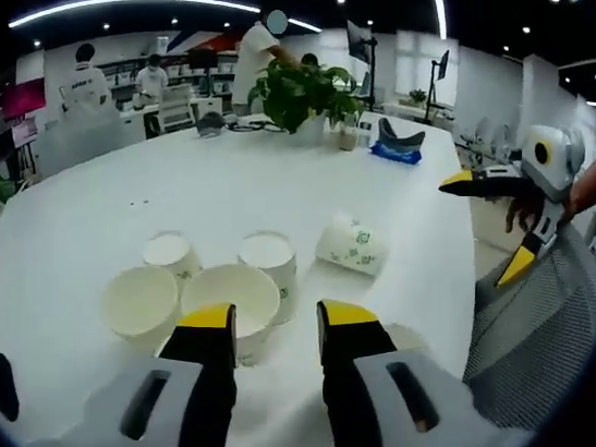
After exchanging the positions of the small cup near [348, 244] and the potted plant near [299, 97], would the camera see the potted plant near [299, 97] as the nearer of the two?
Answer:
Yes
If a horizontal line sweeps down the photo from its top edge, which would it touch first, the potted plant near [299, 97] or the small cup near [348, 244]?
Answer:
The potted plant
